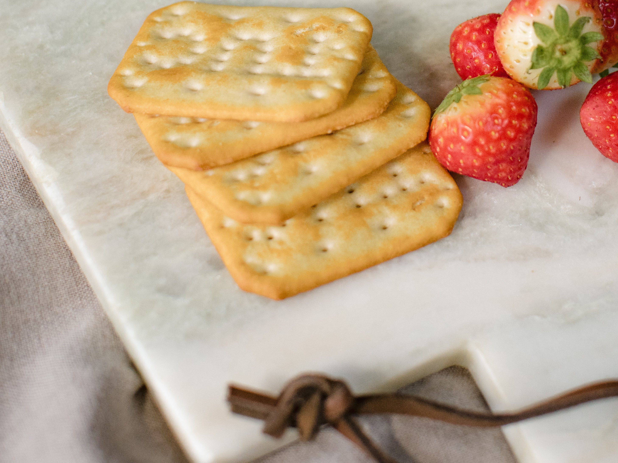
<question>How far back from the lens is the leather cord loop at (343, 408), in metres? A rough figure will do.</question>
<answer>~0.26 metres</answer>
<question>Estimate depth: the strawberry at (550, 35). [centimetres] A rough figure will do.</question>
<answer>~29 centimetres</answer>
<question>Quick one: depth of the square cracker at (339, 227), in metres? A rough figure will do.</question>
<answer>~0.28 metres</answer>
